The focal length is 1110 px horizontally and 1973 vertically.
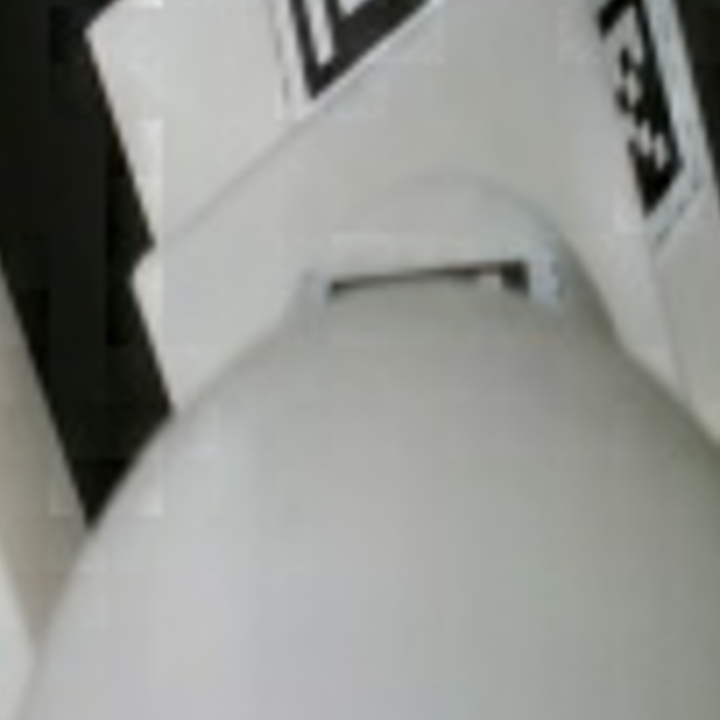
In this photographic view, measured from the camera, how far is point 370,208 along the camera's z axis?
0.127m

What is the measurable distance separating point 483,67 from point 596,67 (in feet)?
0.041

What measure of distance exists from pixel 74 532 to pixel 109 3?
52mm

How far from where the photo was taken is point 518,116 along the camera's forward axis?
0.412 feet

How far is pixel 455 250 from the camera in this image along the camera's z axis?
0.112 meters

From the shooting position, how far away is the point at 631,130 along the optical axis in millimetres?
173

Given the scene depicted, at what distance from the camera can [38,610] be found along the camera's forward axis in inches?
7.14

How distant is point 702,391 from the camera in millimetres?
182

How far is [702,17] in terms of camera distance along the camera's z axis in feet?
0.612

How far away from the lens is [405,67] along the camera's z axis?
4.95 inches

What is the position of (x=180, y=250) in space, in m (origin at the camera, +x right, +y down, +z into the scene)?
(-0.021, -0.007, 0.130)

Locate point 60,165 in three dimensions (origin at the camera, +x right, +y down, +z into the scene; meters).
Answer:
(-0.053, -0.019, 0.195)

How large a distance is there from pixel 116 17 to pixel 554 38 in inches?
3.31

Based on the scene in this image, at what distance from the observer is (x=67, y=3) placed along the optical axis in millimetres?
189

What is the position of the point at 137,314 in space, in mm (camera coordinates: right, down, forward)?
(-40, -5, 200)
